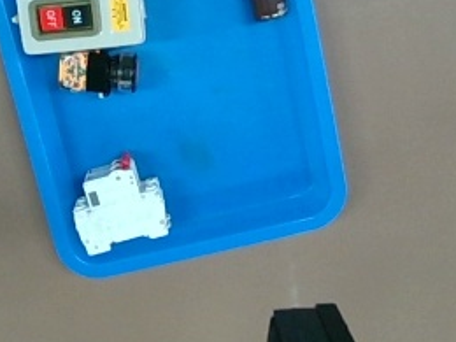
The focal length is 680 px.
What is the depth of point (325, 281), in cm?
65.4
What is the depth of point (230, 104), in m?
0.615
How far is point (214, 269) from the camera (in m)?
0.648
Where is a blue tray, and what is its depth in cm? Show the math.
Position in the image: (230, 121)
Endpoints: (15, 101), (316, 31)
Apparent span = sqrt((316 - 15)^2 + (101 - 31)^2) = 309 px
True span ≈ 26.1 cm
Distance from the camera = focal length * true span / apparent span = 680 * 26.1 / 309 = 57.4 cm
